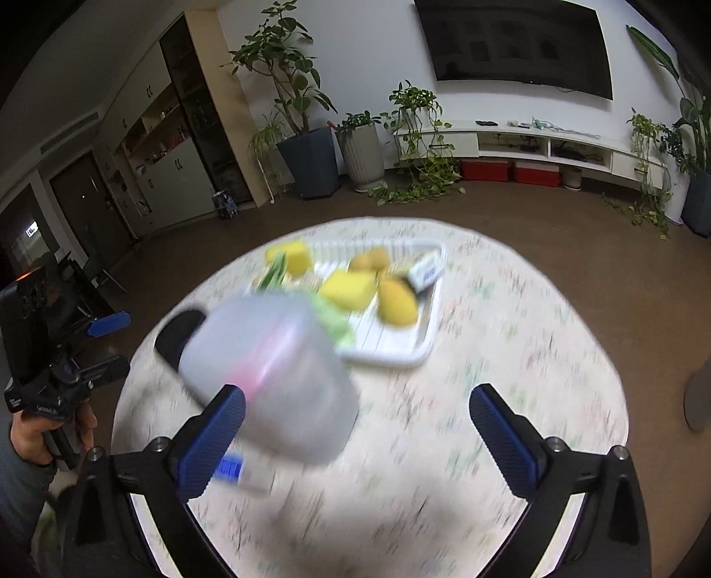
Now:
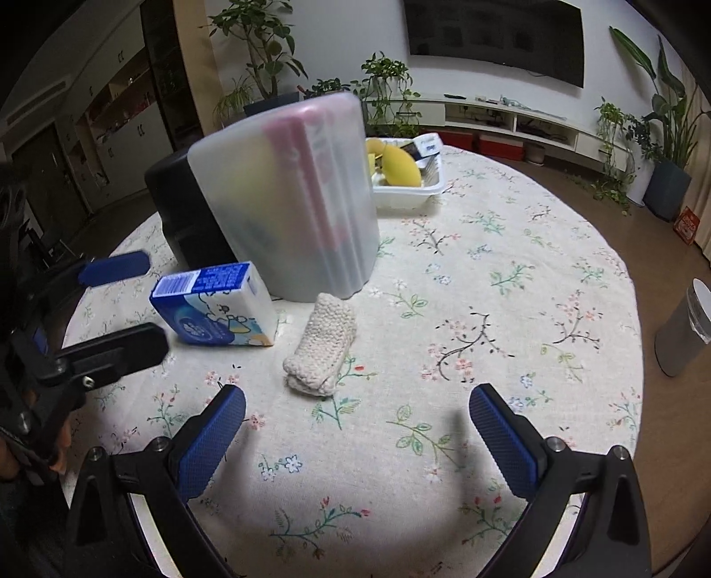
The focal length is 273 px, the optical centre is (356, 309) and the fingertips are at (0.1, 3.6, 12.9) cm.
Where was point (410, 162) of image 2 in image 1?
[405, 299]
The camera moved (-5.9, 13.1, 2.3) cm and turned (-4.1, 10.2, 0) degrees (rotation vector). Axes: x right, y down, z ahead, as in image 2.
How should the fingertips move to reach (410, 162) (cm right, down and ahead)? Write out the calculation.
Match in image 1: (405, 299)
Lens distortion: too large to triangulate
Estimated depth: about 26.4 cm
Right of the camera: about 5.9 cm
Down from the camera: about -16.1 cm
Offset = (right, down, depth) - fingertips = (5.9, -16.1, 26.4) - (0.1, 3.6, 12.9) = (5.8, -19.7, 13.5) cm
Would the fingertips close on that exact spot? no
